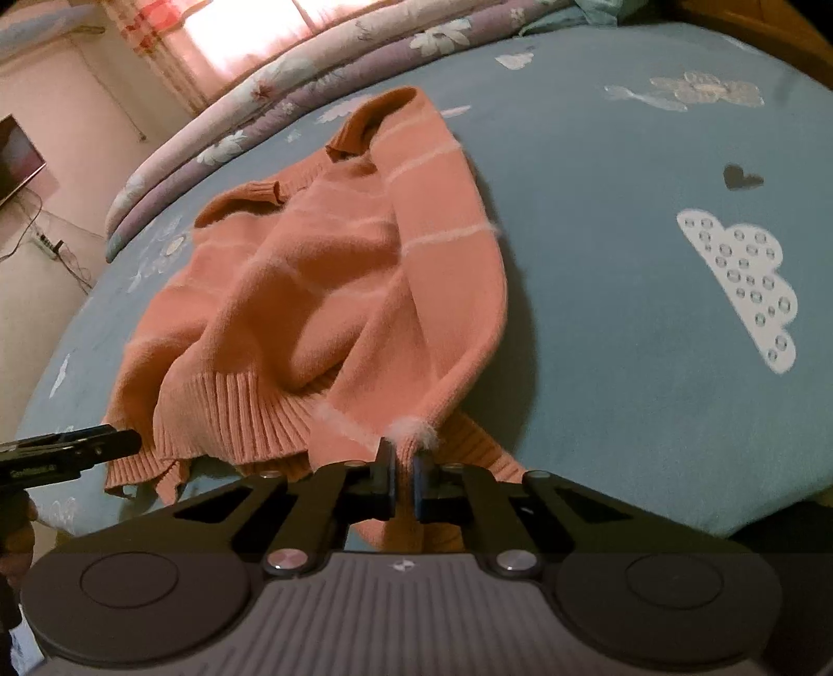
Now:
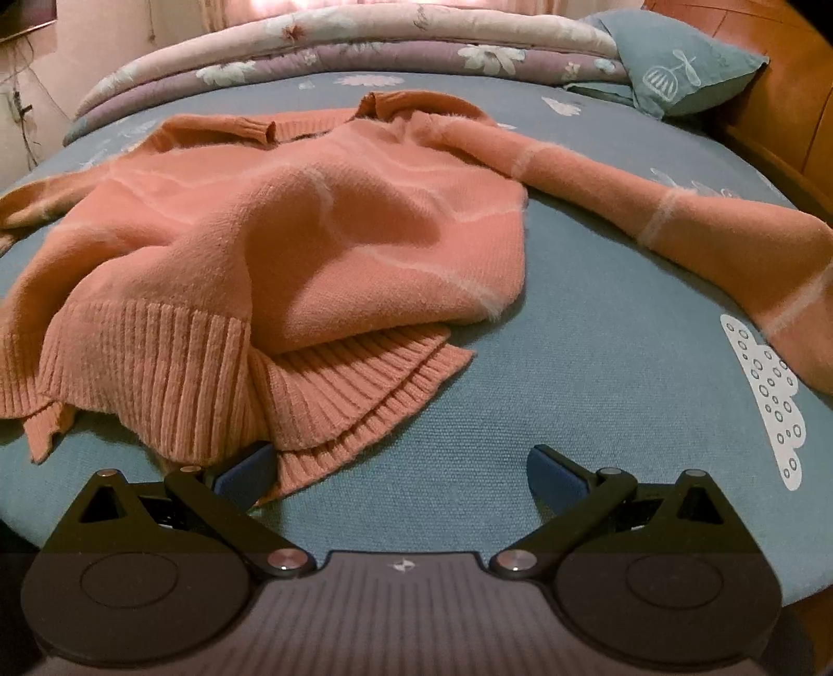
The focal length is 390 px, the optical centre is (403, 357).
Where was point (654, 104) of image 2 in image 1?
[603, 14]
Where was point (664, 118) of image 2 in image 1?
[620, 23]
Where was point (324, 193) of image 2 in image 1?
[289, 270]
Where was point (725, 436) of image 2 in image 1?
[683, 336]
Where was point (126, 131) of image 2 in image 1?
[158, 235]
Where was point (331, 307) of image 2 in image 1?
[322, 343]
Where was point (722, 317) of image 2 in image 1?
[680, 215]
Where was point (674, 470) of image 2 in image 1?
[622, 384]
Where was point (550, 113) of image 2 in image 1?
[502, 73]
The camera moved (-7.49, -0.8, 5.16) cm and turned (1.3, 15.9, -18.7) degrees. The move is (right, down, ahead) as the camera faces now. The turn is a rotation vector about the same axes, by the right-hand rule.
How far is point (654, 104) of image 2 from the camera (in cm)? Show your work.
In image 1: (603, 14)
Lens distortion: too large to triangulate
Depth ≈ 61.7 cm
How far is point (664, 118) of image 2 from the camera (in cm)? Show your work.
In image 1: (620, 23)
Lens distortion: too large to triangulate
Depth ≈ 62.9 cm
